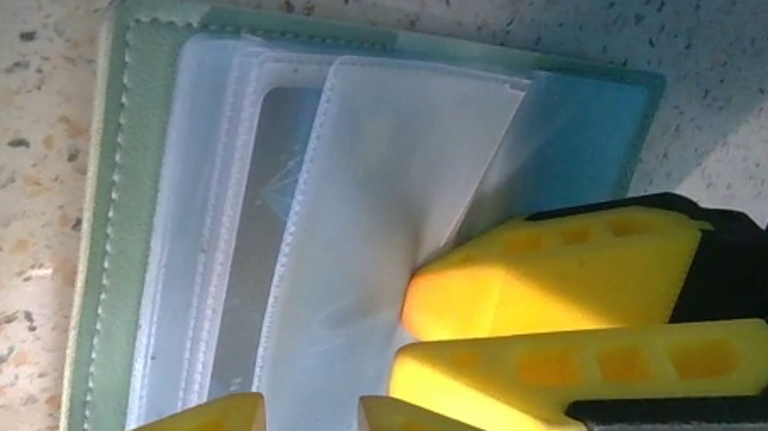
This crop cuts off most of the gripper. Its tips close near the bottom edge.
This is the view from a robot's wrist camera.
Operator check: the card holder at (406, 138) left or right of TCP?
Right
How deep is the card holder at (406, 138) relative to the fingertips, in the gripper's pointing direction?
0.056 meters
